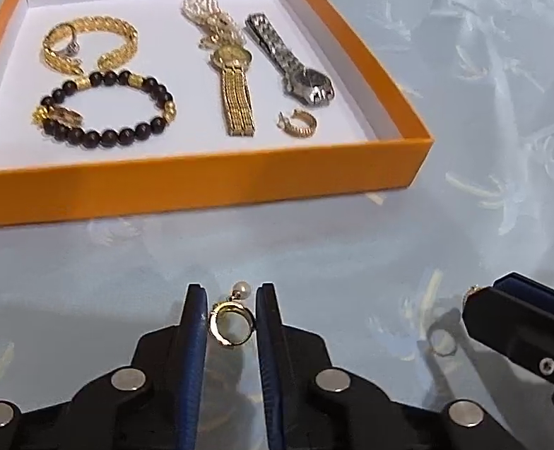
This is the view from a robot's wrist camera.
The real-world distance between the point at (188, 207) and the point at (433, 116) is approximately 17 cm.
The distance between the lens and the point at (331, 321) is 16 cm.
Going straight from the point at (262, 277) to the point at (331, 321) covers 3 cm.
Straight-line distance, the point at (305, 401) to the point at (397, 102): 16 cm.
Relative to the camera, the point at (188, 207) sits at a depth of 17 cm.
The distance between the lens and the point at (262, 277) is 16 cm.
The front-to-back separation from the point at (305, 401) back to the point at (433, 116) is 17 cm.
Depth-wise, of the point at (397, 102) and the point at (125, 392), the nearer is the point at (125, 392).
